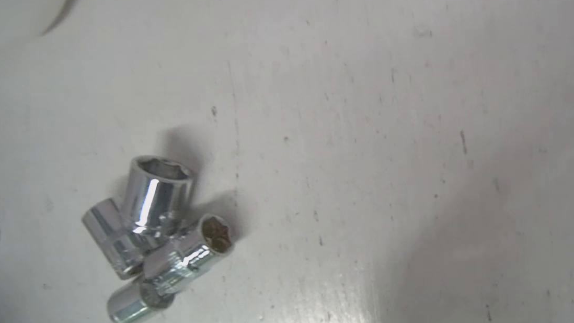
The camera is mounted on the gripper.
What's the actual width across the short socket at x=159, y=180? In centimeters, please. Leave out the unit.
2.0
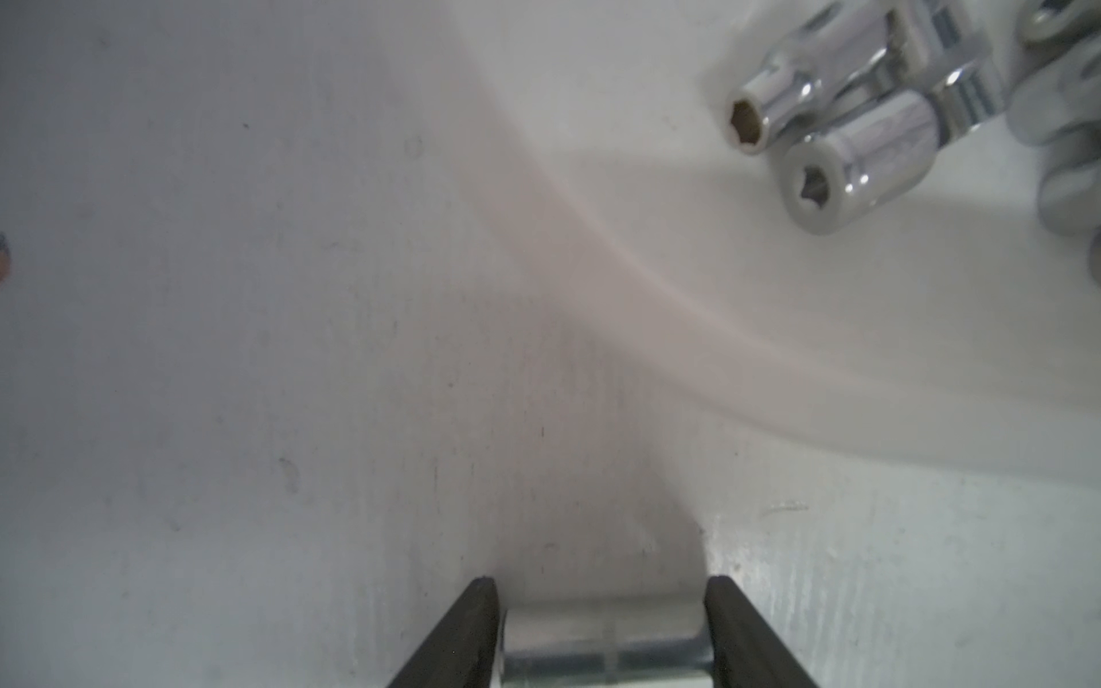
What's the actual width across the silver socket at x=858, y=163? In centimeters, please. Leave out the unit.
1.8
